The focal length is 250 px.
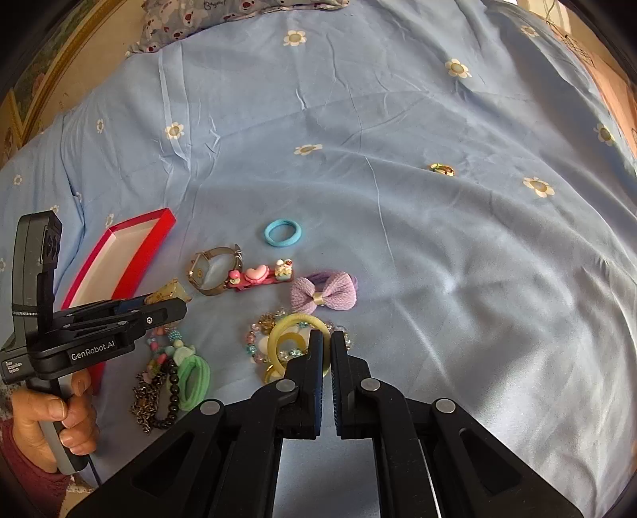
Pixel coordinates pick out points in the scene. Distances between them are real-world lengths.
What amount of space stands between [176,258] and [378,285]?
0.846 ft

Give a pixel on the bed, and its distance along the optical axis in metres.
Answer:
(457,247), 0.171 metres

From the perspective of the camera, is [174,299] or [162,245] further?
[162,245]

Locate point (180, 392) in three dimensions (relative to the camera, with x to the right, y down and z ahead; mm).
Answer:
(-101, 84, 136)

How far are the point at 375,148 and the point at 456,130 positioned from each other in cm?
14.5

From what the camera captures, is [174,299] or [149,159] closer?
[174,299]

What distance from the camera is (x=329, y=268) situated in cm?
19.7

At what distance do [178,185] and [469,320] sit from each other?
1.776 feet

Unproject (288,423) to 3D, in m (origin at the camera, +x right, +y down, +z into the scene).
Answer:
(-0.010, 0.043, 0.061)

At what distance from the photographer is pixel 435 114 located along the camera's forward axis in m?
0.309

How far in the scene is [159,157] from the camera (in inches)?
16.66

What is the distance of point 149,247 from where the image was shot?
0.272 metres

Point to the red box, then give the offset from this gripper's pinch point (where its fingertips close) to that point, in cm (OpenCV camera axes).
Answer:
(119,255), offset (-35.7, -6.9, 18.6)

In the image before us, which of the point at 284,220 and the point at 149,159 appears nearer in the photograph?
the point at 284,220

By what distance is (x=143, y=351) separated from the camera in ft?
0.613

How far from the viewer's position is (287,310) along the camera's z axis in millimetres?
183

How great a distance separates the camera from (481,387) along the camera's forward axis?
0.334 ft

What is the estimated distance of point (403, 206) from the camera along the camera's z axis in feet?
0.687

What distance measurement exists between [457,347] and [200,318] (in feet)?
0.672
